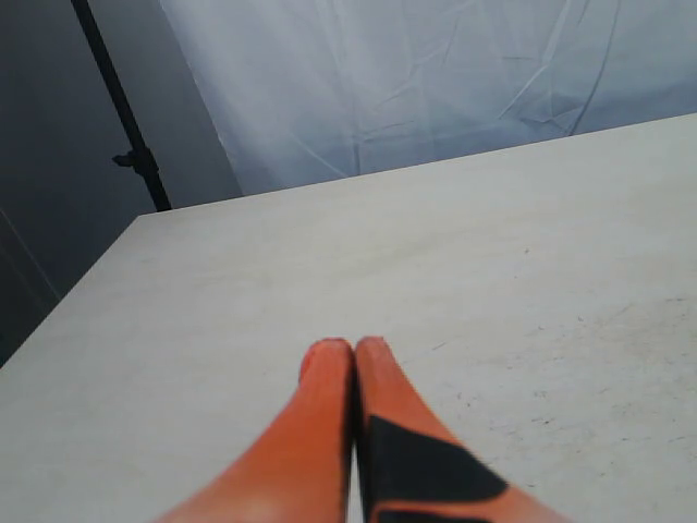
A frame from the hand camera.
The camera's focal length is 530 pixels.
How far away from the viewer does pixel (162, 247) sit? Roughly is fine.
Roughly 0.63 m.
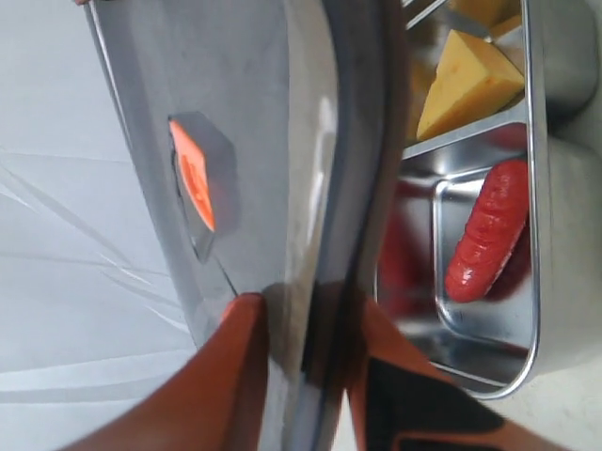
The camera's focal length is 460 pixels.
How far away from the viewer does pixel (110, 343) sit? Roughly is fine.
Roughly 0.59 m.
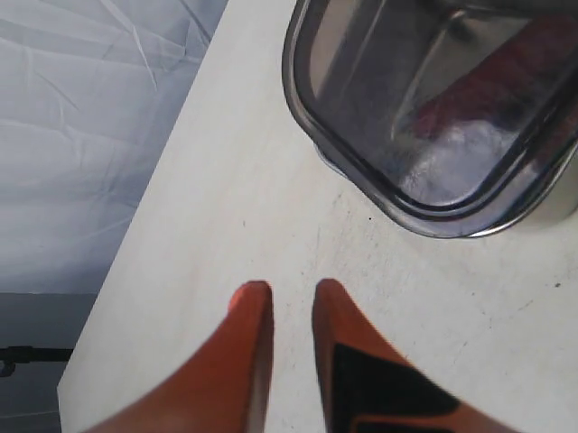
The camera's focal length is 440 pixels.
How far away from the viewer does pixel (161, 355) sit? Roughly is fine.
Roughly 0.48 m.
